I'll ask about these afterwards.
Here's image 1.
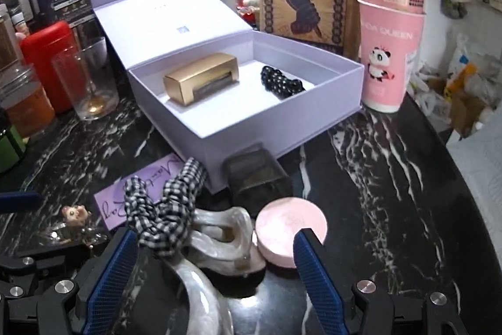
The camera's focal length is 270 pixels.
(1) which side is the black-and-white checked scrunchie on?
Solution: Left
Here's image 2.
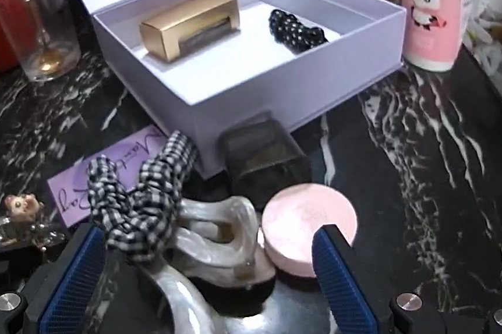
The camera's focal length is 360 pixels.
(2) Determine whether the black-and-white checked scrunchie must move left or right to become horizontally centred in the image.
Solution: Right
